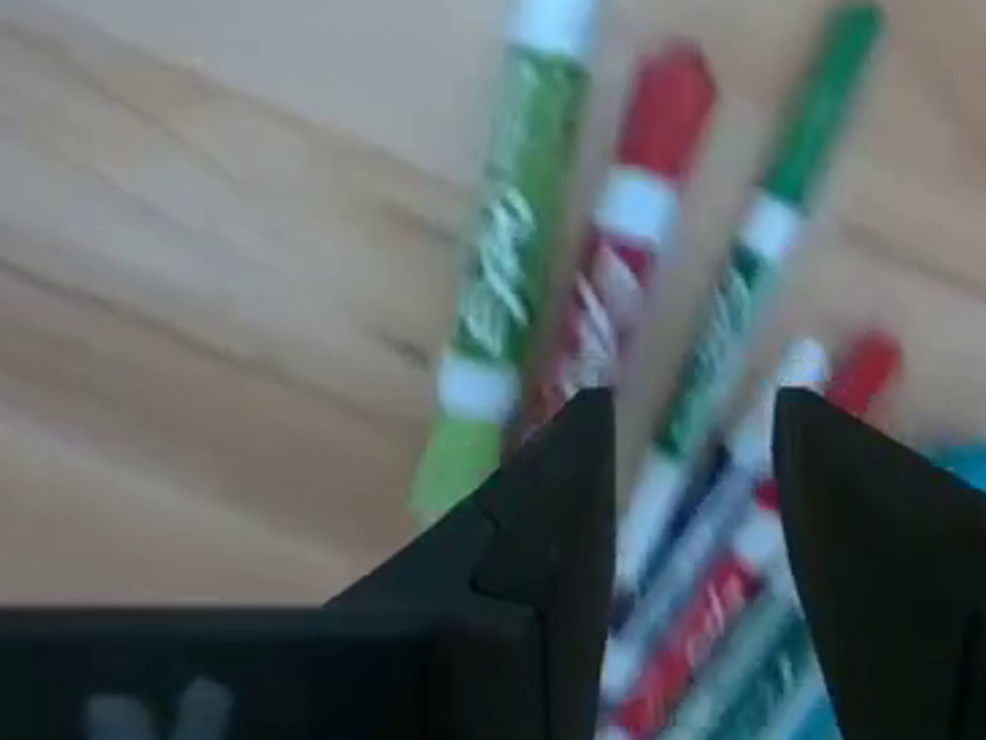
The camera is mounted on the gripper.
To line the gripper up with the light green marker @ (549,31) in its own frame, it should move 2 centimetres left and 4 centimetres up.
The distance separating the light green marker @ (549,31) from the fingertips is 10 centimetres.
